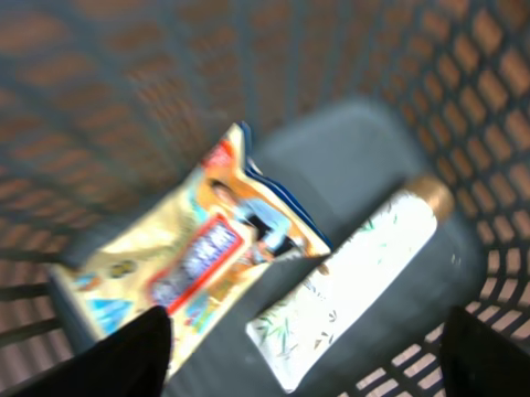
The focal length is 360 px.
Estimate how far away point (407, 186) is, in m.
0.319
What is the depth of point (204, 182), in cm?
28.0
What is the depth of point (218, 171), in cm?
27.5
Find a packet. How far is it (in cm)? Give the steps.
Position in the image: (228, 225)
Edges: (92, 334), (282, 188)
Span in the image = √((282 - 92)² + (334 - 188)²) = 240 px
Physical span ≈ 18.1 cm
Depth = focal length × physical span / span in the image = 360 × 18.1 / 240 = 27.2 cm
